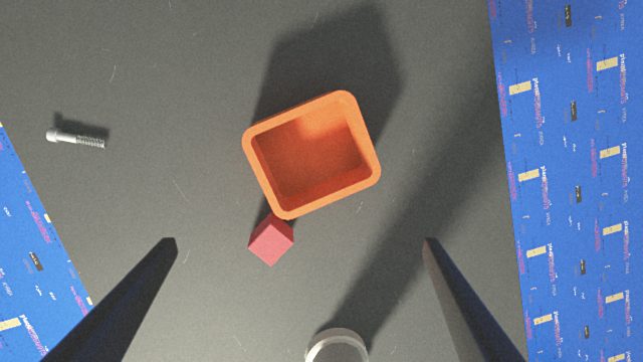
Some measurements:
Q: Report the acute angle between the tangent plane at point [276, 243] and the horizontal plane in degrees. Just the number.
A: 0
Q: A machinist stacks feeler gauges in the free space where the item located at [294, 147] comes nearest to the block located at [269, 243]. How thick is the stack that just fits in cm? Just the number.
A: 1.8
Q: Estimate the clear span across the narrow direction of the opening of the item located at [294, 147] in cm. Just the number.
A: 9.0
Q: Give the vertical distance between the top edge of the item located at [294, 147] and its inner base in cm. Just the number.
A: 5.6
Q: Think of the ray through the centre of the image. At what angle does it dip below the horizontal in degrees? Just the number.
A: 75
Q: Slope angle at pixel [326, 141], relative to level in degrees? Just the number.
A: 0
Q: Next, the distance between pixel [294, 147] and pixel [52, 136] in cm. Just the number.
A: 26.6
